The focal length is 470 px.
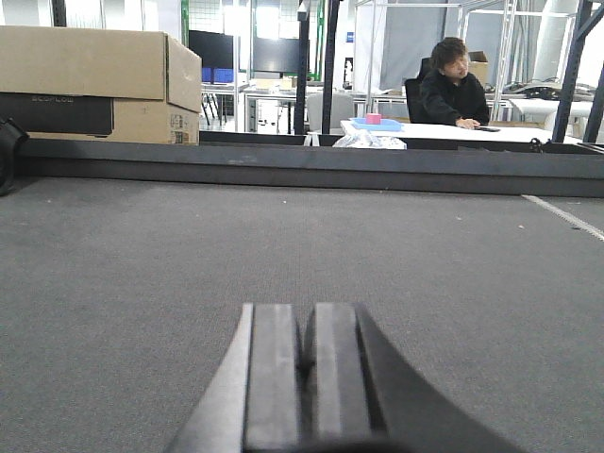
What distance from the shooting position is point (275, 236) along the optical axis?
66.6cm

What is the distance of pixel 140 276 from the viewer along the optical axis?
0.532 meters

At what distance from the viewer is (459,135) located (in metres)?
2.019

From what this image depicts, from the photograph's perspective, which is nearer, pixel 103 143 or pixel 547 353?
pixel 547 353

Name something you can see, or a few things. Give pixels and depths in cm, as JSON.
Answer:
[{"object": "person", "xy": [453, 85], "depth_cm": 263.3}, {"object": "belt", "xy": [284, 244], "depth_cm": 63.7}, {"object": "blue tray", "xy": [382, 126], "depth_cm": 217.4}]

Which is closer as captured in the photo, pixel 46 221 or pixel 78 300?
pixel 78 300

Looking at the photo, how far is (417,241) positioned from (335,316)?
587 millimetres

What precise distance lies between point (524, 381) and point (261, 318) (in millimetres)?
350

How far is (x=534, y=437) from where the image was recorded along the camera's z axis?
0.320 meters

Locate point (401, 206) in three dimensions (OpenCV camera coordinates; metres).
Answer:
(0.178, -0.010, 0.830)

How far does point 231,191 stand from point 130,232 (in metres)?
0.262

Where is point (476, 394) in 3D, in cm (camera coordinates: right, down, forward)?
(13.4, 14.0, 36.1)

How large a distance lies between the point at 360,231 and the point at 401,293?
19.5 cm

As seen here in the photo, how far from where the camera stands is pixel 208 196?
0.846m

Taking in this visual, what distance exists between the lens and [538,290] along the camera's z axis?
0.534 meters

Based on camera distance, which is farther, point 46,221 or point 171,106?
point 171,106

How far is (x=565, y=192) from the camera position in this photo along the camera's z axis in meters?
0.926

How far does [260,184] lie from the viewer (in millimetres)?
935
